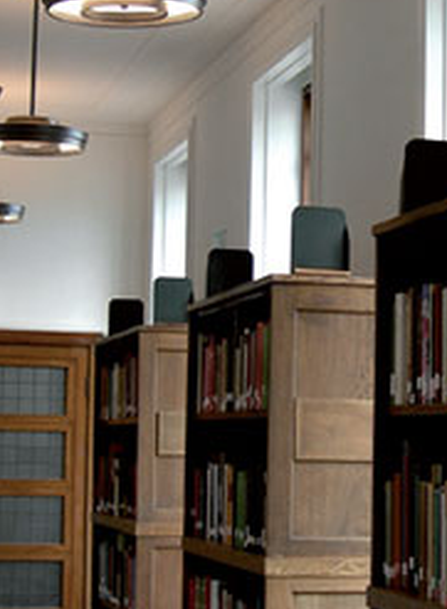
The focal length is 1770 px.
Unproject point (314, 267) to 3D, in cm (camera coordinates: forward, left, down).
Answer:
(647, -33, -14)

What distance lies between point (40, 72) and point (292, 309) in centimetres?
571

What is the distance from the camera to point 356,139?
785 cm

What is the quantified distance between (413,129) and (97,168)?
673 centimetres

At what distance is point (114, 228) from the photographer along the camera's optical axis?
13544 millimetres

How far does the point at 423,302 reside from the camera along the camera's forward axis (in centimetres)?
494

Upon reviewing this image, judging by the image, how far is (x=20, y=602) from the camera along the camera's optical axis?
12376 mm

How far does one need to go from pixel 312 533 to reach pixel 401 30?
2208mm

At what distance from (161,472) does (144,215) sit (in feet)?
15.9

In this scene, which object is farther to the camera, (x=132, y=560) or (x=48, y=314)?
(x=48, y=314)

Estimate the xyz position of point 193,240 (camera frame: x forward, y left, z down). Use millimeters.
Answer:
(11578, 193, -419)

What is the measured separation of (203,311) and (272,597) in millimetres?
1827

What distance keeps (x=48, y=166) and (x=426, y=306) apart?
8.84 metres

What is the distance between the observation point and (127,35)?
10238mm

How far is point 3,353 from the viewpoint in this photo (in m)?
12.5

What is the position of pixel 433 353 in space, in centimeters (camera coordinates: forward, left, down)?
(486, -58, 14)

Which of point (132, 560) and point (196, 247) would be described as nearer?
point (132, 560)

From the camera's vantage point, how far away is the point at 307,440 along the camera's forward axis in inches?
247

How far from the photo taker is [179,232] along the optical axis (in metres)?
13.1

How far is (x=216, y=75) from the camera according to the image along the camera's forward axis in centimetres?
1107
